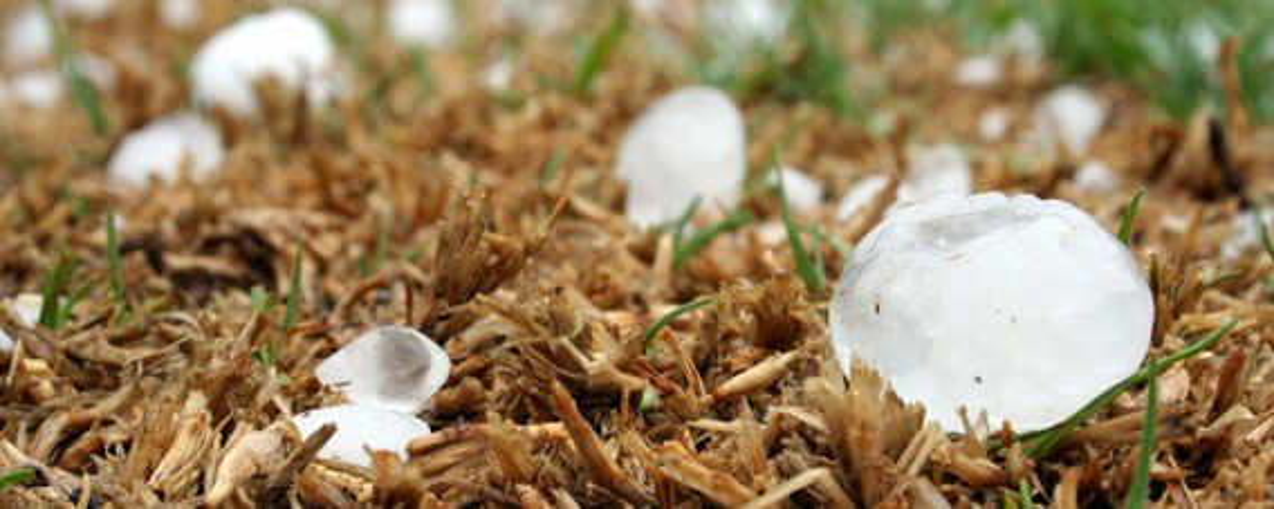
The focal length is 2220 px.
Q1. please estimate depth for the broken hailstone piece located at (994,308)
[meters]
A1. 0.205 m

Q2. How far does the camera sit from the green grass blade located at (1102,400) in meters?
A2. 0.204 m

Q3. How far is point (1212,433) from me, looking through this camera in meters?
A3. 0.212 m

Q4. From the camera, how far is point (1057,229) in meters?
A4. 0.208 m

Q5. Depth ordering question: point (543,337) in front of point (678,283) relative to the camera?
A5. Yes

